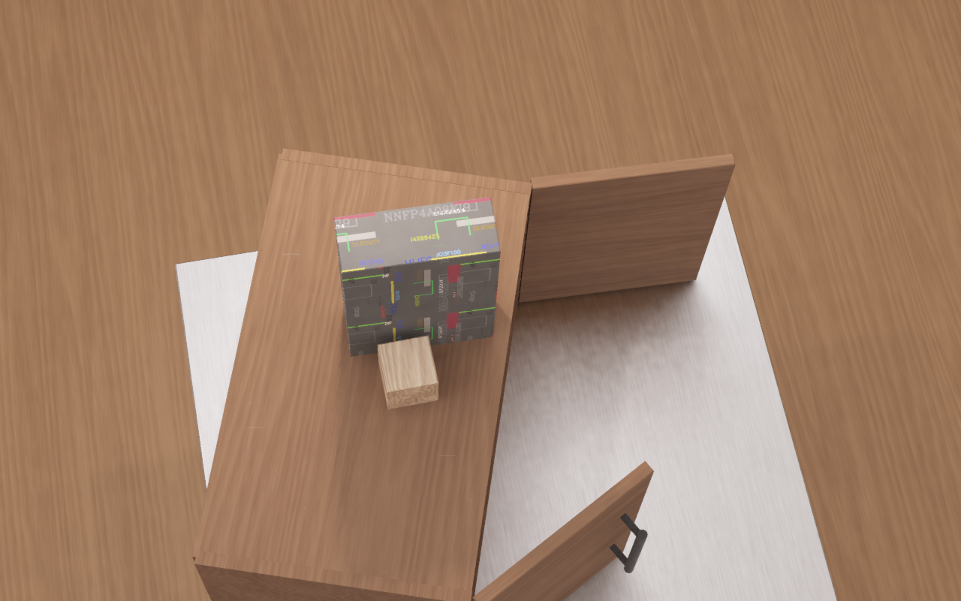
Estimate the distance from the camera to the cube at pixel (408, 372). [m]
Answer:
Somewhere near 1.75 meters.
Can you tell how far the spot at (549, 283) is from the camera in m?
Answer:
I'd say 2.14 meters.
Say the depth of the box at pixel (419, 273). [m]
Answer:
I'd estimate 1.65 meters.
